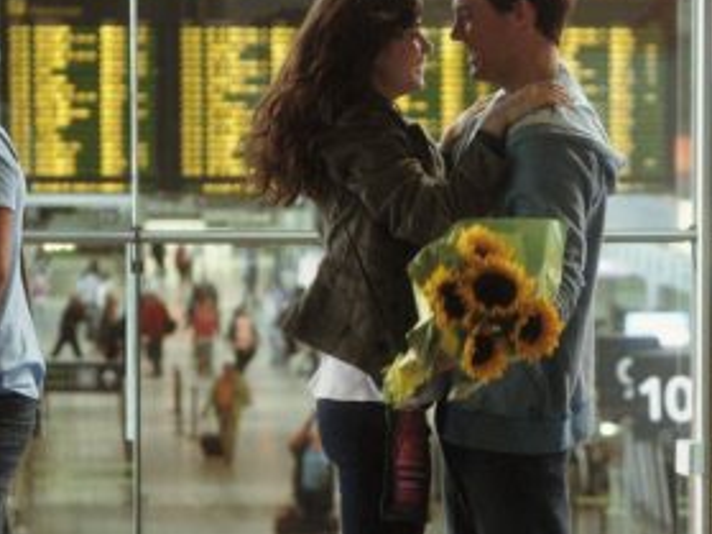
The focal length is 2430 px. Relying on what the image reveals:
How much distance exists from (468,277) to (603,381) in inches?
131

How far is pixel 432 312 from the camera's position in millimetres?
4200

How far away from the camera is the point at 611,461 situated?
293 inches

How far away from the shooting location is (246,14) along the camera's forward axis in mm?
7209

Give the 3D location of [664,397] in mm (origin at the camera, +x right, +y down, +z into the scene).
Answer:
(938, 395, 7357)

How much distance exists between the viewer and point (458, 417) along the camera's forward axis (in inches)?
172

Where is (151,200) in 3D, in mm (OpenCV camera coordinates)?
(-596, -194, 7135)

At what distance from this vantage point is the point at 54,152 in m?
7.12

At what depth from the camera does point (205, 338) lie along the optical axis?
7.40m

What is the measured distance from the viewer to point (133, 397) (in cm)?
712

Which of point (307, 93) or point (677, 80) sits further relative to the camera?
point (677, 80)

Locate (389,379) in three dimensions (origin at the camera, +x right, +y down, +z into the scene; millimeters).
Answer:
(58, 197, 4259)

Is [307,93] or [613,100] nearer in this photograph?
[307,93]

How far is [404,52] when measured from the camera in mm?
4455

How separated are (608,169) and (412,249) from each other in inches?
15.3

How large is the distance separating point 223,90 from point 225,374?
93 cm

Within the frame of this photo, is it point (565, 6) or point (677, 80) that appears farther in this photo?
point (677, 80)

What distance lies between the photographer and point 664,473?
24.2ft

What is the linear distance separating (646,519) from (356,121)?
3.32m

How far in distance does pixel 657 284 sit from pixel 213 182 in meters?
1.37

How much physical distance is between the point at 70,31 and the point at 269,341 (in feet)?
3.82
